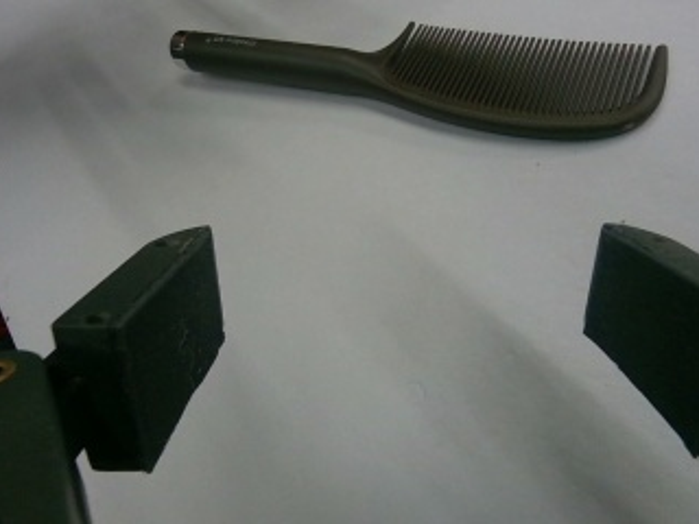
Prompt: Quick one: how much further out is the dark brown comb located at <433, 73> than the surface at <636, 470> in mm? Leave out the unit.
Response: 81

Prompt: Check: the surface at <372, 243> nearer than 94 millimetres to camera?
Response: No.

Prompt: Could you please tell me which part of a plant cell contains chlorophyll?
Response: The chloroplasts

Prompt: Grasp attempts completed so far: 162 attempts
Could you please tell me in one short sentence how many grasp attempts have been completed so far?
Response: So far, 162 grasp attempts have been completed.

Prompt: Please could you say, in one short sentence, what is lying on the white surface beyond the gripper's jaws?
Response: A dark comb is lying on the white surface.

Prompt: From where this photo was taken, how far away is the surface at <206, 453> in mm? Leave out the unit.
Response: 150

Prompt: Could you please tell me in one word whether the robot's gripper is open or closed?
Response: Open

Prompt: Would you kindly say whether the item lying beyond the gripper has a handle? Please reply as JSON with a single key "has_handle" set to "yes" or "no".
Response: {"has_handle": "yes"}

